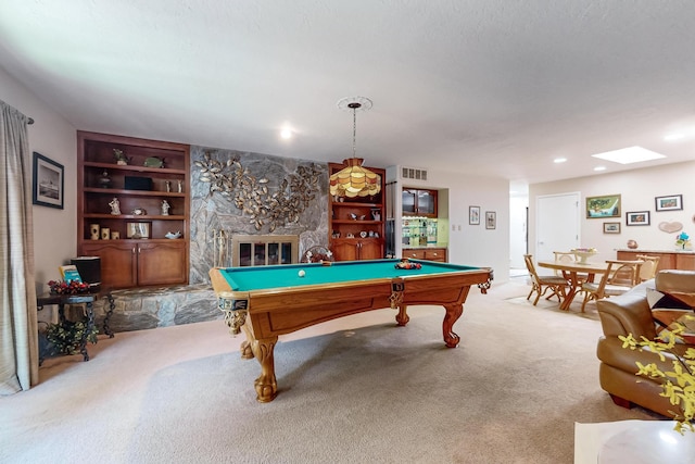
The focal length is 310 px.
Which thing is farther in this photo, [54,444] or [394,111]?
[394,111]

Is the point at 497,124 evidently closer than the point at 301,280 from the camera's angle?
No

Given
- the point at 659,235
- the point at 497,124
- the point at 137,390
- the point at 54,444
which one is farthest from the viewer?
the point at 659,235

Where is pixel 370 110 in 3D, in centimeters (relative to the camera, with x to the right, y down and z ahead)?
(25, -129, 324)

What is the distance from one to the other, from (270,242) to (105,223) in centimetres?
236

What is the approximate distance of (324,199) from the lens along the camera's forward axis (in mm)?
5672

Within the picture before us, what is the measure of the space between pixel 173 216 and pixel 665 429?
5.22 m

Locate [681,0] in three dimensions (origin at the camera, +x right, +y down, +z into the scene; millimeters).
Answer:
(1840, -1275, 1684)

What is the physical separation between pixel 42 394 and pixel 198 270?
255 centimetres

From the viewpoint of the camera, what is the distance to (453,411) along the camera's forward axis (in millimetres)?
2016

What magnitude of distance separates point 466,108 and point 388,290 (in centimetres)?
208

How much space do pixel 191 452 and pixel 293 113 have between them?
3.01 m

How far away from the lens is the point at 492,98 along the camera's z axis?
2922 mm

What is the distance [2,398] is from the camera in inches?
86.1

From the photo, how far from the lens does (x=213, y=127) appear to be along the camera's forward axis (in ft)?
12.6

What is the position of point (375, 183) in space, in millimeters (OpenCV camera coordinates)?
(280, -495, 3092)

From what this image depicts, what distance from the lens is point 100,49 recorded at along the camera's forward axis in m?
2.18

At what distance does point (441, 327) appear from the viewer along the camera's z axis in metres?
3.74

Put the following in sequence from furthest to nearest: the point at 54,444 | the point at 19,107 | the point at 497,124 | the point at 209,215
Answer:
the point at 209,215 → the point at 497,124 → the point at 19,107 → the point at 54,444

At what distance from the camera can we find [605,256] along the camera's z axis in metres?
6.57

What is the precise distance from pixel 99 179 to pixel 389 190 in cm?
479

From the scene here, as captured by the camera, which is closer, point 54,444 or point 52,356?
point 54,444

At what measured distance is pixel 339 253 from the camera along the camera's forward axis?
5.99m
